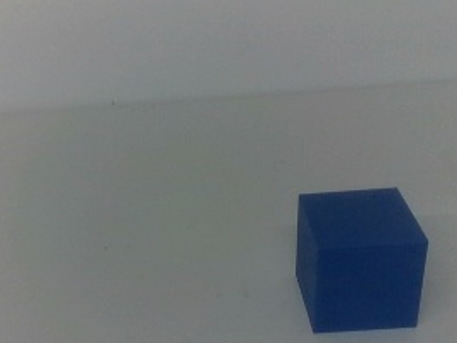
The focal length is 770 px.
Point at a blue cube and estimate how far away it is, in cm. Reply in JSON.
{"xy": [362, 243], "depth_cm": 34.8}
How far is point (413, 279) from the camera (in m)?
0.356
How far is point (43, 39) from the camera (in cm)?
59.0
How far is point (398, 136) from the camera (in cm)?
54.1
